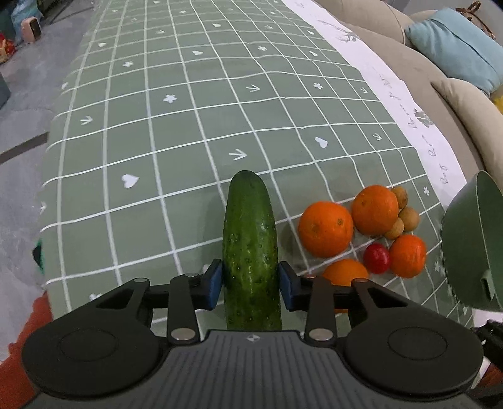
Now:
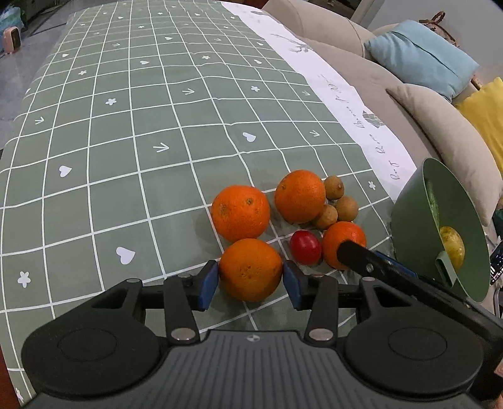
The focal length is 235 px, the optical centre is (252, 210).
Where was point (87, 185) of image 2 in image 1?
[160, 197]
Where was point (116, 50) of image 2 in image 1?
[161, 38]
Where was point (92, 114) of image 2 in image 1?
[150, 112]
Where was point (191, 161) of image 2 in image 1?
[270, 170]
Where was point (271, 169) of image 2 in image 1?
[345, 178]
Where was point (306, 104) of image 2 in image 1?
[366, 104]
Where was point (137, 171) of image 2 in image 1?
[216, 182]
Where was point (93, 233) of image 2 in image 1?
[174, 251]
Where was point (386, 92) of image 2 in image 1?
[430, 86]
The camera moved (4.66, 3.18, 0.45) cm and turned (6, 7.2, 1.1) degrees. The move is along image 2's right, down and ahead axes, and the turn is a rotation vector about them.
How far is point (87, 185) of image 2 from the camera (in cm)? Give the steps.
In image 1: (160, 197)
Lens distortion: too large to triangulate
Estimated depth ≈ 16.8 cm
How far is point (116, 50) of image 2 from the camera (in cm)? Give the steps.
In image 1: (161, 38)
Lens distortion: too large to triangulate
Estimated depth ≈ 27.4 cm
